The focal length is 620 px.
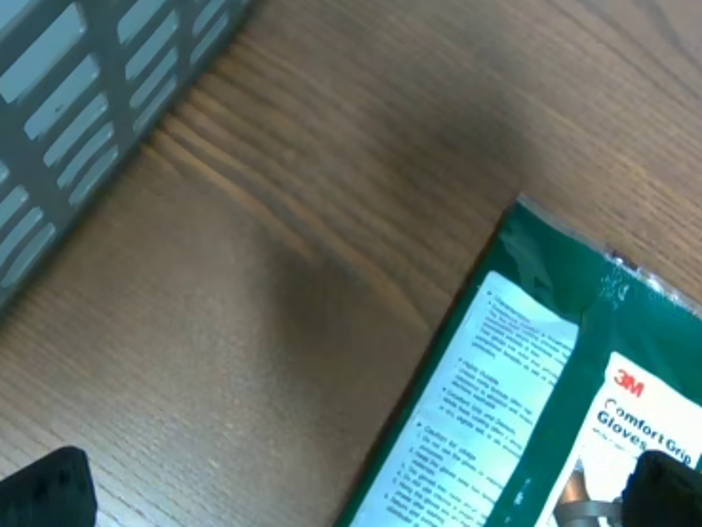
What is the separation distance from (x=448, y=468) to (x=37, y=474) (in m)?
0.205

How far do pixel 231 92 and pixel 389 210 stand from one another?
0.096m

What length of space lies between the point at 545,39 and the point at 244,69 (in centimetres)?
16.7

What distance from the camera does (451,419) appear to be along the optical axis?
0.266 metres

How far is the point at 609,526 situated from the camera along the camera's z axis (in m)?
0.266

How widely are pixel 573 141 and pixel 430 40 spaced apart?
93 mm

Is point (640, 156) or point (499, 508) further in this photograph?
point (640, 156)

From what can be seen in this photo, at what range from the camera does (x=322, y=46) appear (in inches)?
12.49

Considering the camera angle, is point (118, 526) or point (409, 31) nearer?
point (118, 526)

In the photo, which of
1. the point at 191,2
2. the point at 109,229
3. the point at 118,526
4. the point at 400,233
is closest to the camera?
the point at 191,2

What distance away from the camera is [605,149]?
331 mm

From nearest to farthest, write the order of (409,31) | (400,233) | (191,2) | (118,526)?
(191,2) → (118,526) → (400,233) → (409,31)

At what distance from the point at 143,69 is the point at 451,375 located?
174 millimetres

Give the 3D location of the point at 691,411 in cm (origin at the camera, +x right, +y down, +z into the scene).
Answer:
(16.1, 7.0, 28.9)

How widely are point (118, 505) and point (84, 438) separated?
0.031 m

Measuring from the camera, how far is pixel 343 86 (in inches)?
12.35

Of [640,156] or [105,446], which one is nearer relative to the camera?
[105,446]

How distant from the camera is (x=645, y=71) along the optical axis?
34.8cm

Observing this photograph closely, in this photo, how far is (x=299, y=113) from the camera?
306mm

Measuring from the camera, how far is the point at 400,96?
0.317 metres

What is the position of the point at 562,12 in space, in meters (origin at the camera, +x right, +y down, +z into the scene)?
(0.120, -0.142, 0.348)

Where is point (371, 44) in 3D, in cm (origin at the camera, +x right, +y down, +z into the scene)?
(1.1, -11.4, 32.2)

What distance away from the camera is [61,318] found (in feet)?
0.867
